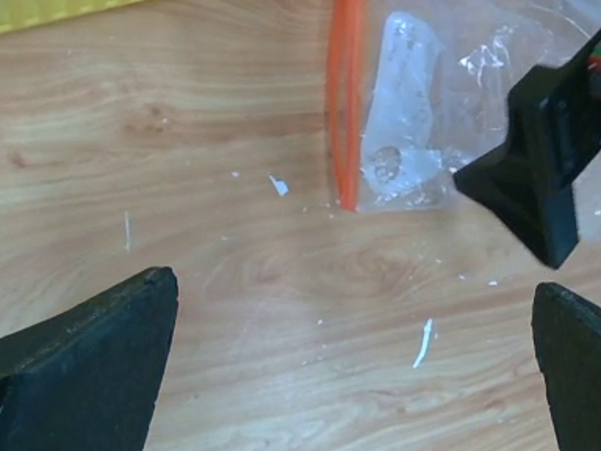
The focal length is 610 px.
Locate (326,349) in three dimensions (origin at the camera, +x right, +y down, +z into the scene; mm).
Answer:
(16, 75, 370)

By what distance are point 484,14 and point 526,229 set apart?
249 millimetres

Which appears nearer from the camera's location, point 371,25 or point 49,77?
point 49,77

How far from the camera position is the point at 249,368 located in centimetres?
35.3

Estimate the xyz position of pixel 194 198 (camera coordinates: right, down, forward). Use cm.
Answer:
(-6.0, -1.6, 36.1)

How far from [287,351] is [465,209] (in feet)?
0.537

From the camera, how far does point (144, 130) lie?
35.9cm

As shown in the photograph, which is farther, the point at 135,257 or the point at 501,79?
the point at 501,79

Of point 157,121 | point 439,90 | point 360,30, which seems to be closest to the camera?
point 157,121

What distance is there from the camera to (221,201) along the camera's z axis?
36.7 cm

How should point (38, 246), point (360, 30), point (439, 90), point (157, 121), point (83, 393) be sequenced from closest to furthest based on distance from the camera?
point (83, 393) → point (38, 246) → point (157, 121) → point (360, 30) → point (439, 90)

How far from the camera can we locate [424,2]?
44.9 cm

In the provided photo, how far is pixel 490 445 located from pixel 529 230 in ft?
0.594

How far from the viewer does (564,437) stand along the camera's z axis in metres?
0.121

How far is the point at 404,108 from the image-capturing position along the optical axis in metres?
0.405

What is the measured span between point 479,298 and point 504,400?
7.0 cm

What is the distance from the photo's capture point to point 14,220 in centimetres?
32.7

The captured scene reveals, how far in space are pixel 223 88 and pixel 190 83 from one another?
2.0 centimetres

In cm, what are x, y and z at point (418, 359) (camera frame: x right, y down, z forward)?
(7.7, 8.6, 39.0)

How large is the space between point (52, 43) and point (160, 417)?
21.4 cm

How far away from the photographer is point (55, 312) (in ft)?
1.068

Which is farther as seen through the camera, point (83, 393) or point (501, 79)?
point (501, 79)

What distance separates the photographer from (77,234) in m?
0.336
